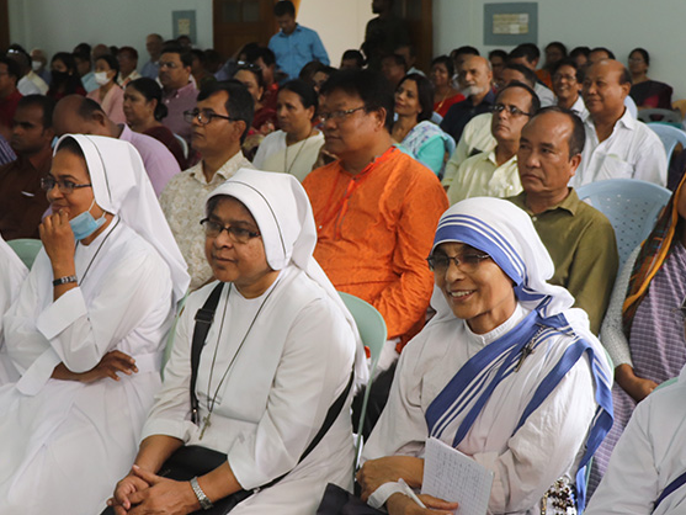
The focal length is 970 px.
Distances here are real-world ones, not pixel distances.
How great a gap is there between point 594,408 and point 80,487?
52.9 inches

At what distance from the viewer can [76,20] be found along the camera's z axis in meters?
13.8

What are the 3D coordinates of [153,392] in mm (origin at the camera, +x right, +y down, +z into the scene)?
(-548, 389, 2800)

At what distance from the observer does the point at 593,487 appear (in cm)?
275

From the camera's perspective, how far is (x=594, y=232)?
3.00 metres

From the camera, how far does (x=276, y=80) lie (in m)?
9.14

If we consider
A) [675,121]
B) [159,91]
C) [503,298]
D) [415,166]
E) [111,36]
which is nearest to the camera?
[503,298]

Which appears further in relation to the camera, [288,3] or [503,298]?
[288,3]

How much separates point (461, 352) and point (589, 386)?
298mm

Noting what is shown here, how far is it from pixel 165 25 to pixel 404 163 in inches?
384

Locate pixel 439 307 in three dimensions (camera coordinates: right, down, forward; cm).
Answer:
(23, 12, 234)

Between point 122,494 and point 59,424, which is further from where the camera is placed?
point 59,424

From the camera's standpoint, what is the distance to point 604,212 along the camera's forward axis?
11.8ft

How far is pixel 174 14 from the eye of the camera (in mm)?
12351

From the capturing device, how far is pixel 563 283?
3.01m

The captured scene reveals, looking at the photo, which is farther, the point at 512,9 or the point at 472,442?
the point at 512,9

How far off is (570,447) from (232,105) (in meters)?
2.36

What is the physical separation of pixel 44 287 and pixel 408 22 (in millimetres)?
7769

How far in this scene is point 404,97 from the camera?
5.47m

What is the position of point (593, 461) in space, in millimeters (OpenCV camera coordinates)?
(688, 560, 2671)

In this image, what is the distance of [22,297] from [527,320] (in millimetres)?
1577

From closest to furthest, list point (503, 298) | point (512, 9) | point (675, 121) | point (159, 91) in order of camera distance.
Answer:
point (503, 298)
point (159, 91)
point (675, 121)
point (512, 9)

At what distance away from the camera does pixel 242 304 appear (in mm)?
2460
